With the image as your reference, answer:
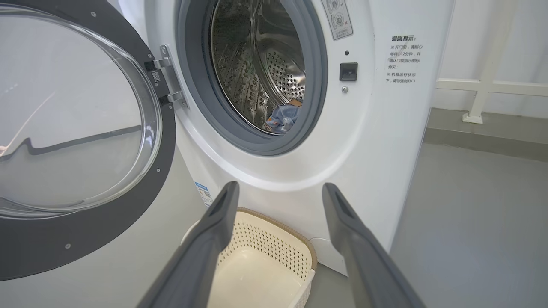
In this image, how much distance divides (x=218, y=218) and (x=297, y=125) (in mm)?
280

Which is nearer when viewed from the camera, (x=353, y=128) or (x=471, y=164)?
(x=353, y=128)

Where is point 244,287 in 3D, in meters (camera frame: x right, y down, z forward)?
(-0.073, 0.328, 0.502)

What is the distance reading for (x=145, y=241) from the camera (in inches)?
25.39

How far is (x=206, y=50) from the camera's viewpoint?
1.467ft

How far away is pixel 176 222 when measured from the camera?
0.708m

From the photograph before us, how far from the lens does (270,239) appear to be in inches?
20.14

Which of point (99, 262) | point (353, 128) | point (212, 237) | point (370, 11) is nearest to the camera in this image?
point (212, 237)

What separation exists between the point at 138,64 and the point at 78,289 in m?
0.599

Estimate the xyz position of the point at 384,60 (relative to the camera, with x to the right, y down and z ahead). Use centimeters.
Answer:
(11.5, -9.7, 21.6)

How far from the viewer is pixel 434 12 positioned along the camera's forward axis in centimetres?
17.7

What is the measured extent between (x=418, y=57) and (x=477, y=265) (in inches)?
21.18

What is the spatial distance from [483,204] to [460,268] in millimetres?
278

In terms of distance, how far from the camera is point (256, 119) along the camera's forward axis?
549 millimetres

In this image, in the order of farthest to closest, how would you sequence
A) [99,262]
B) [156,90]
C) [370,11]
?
[99,262] → [156,90] → [370,11]

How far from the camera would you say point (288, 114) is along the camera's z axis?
1.476ft

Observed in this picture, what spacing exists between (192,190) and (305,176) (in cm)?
61.0

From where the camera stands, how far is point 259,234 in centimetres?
53.2

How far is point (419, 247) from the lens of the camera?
0.511 metres

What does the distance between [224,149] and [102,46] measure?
29.9 centimetres

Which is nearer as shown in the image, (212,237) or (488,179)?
(212,237)

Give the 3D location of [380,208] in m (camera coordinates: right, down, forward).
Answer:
(0.159, 0.083, 0.310)

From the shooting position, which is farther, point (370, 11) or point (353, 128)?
point (353, 128)
